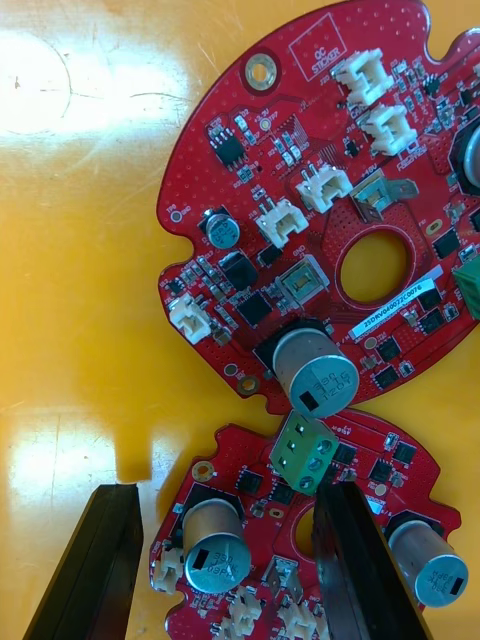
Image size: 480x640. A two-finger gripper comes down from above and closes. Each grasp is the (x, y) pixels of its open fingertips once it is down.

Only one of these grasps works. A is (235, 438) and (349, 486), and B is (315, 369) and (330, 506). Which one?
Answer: A

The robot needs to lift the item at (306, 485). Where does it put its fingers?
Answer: [[253, 438], [353, 456]]

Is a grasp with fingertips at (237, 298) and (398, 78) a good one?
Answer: No

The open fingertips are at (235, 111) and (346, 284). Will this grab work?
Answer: Yes

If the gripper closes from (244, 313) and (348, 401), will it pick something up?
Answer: Yes

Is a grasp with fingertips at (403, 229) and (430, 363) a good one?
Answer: No

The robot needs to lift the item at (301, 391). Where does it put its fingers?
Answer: [[238, 403], [371, 311]]

